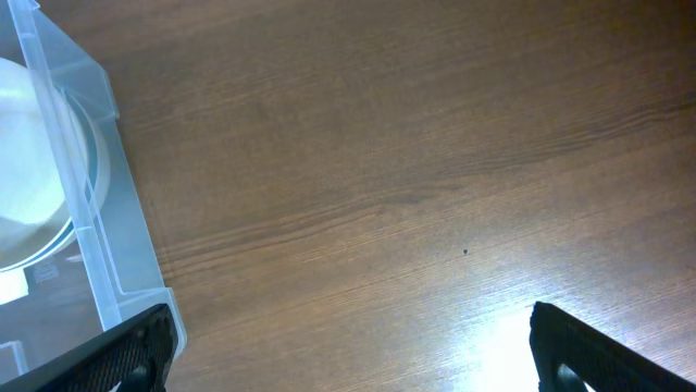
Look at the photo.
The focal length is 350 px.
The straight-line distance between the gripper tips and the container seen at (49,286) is 445 mm.
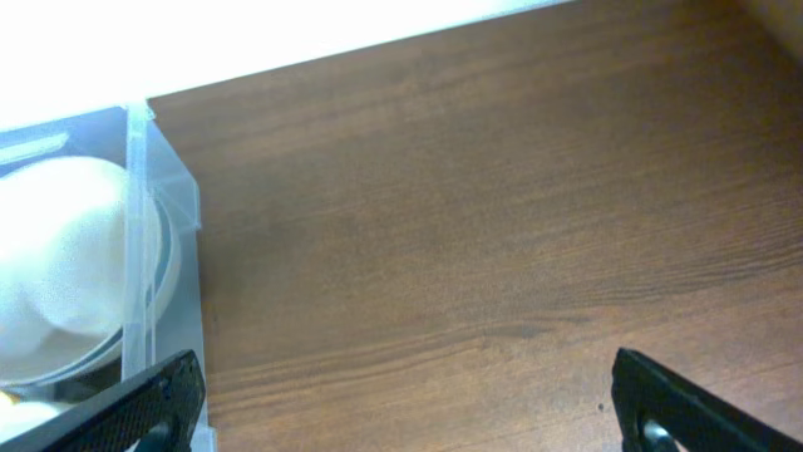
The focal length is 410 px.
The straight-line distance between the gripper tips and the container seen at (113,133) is 434 mm.
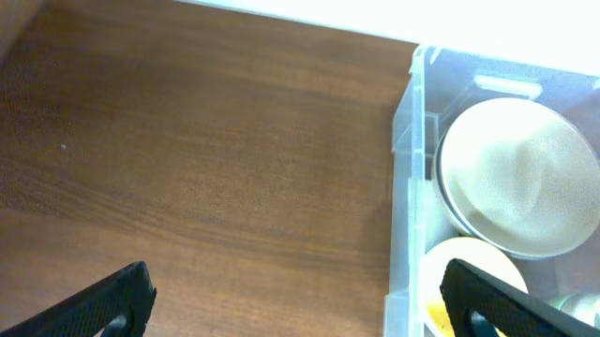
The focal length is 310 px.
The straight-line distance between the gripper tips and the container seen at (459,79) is 410 mm.
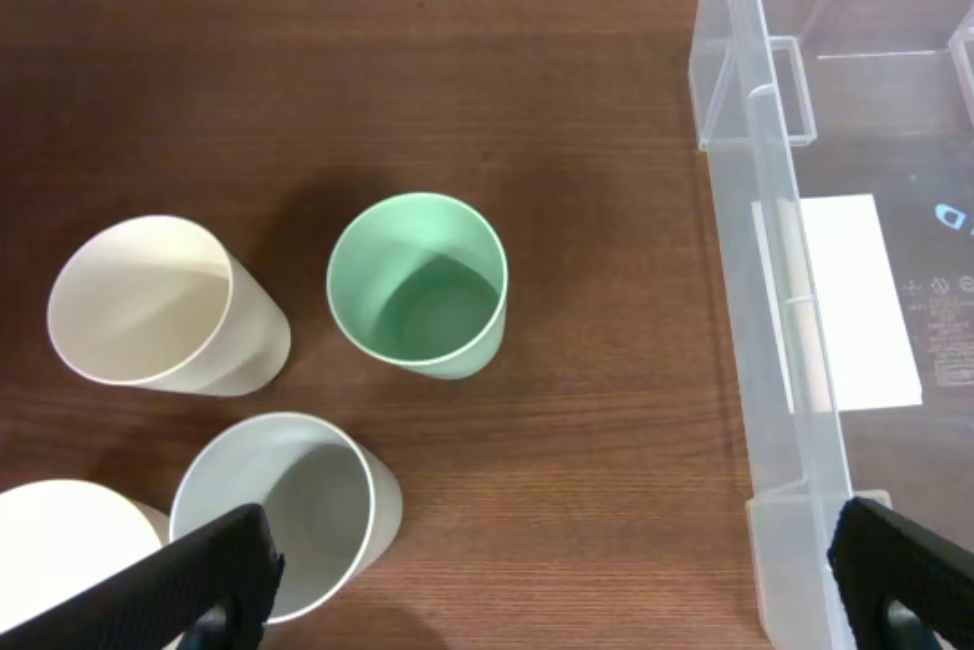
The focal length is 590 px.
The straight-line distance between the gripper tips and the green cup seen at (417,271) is 240 mm.
